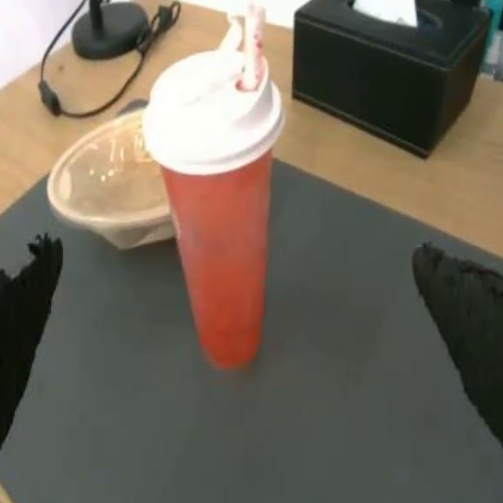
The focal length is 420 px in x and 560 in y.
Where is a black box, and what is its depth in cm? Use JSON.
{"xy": [400, 81], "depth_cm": 48.6}
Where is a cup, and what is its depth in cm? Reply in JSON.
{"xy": [212, 131], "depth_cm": 23.9}
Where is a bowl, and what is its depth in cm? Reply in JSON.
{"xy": [105, 186], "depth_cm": 47.2}
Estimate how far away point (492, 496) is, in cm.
29.1
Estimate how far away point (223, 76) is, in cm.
24.7
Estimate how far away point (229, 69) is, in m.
0.246
